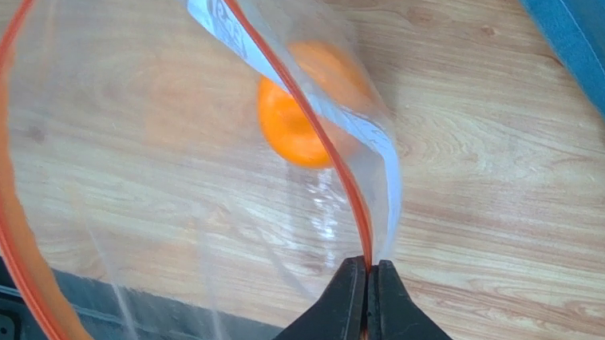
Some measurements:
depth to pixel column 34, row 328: 48 cm.
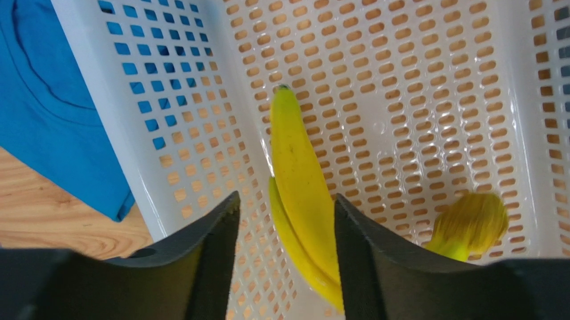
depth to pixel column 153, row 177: 15 cm.
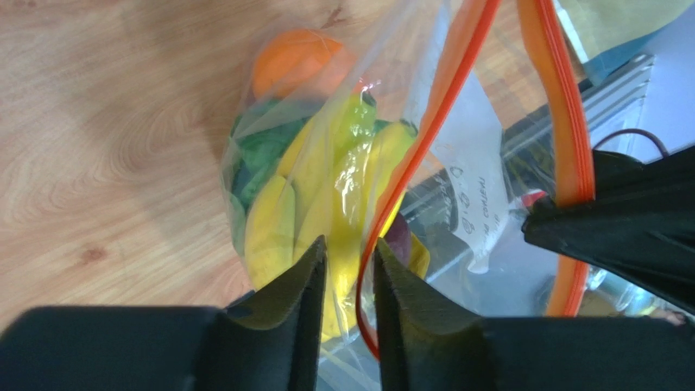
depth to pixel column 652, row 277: 12 cm.
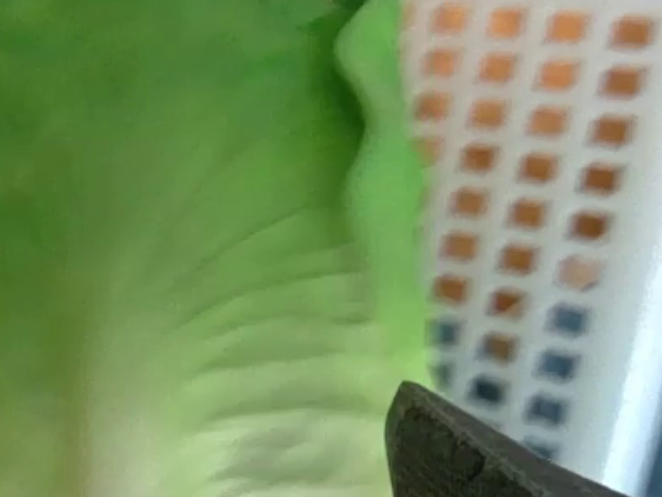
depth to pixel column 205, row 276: 17 cm.
